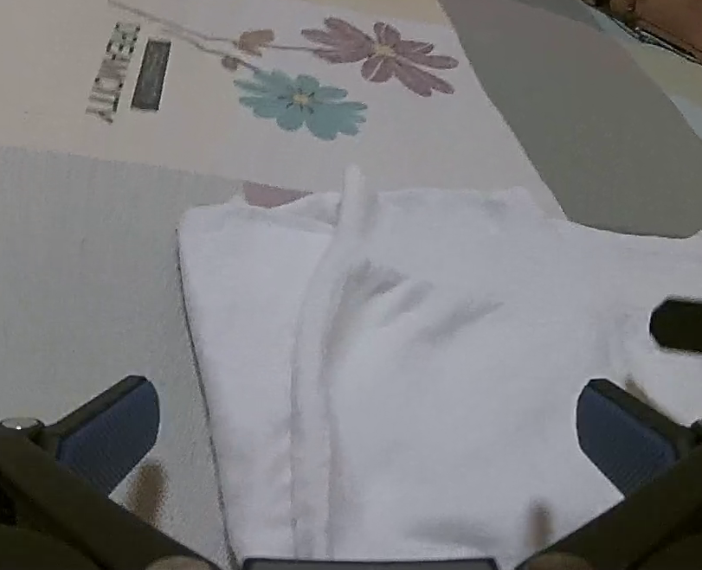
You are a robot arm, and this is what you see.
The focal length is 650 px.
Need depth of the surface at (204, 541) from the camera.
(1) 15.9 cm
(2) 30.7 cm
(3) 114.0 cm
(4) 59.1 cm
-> (1)
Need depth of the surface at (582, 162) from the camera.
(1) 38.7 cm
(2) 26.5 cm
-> (1)
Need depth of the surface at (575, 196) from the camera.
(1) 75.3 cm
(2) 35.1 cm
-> (2)
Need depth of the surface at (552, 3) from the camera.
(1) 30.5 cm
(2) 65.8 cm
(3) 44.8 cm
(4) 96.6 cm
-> (2)
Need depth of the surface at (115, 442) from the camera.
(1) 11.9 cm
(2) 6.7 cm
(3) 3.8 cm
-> (1)
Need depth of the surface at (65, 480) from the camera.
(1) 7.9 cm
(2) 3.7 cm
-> (1)
